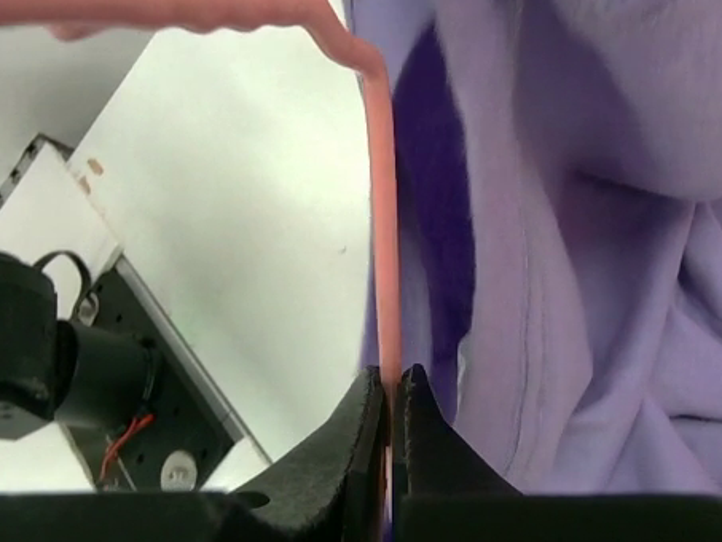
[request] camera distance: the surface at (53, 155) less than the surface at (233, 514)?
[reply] no
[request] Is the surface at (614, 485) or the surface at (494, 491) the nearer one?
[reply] the surface at (494, 491)
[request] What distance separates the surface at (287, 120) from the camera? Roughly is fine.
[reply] 443 mm
